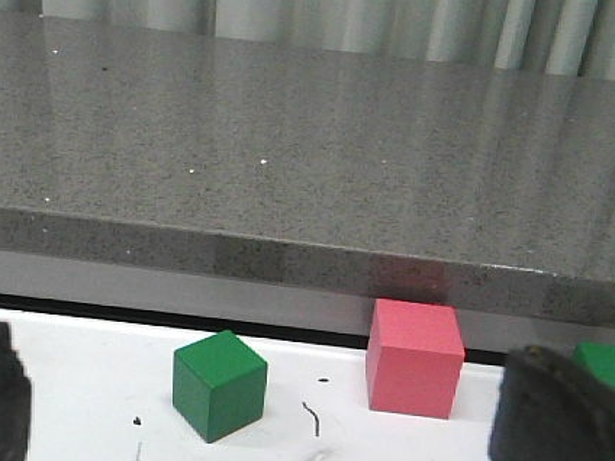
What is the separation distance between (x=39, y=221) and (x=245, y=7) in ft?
2.152

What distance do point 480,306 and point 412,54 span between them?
2.259ft

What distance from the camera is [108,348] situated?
1.840 ft

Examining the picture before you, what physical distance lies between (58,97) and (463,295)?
1.624 ft

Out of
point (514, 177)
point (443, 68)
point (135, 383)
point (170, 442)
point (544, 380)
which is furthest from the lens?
point (443, 68)

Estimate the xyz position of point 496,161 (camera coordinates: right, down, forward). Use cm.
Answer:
(19.9, -7.3, 76.1)

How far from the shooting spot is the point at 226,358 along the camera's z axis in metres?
0.490

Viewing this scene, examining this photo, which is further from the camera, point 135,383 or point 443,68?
point 443,68

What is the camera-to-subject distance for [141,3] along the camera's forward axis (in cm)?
111.7

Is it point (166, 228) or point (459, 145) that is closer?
point (166, 228)

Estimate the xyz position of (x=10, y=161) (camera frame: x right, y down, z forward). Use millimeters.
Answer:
(-264, -61, 624)

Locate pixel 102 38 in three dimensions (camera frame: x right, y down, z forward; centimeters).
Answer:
(-30.1, -28.1, 103.0)

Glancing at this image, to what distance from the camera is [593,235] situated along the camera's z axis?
624 millimetres

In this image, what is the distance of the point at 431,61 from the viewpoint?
112.5 centimetres

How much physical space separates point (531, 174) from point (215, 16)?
0.638 meters

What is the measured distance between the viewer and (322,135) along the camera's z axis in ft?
2.537

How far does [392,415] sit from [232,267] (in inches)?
6.56

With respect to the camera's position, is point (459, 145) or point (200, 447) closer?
point (200, 447)

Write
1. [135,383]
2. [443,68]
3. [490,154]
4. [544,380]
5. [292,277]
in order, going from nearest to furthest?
[544,380], [135,383], [292,277], [490,154], [443,68]

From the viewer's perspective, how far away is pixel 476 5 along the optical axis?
1124 mm

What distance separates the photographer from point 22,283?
58.8 cm

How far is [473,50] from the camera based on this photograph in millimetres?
1164

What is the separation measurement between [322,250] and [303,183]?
11.6 cm
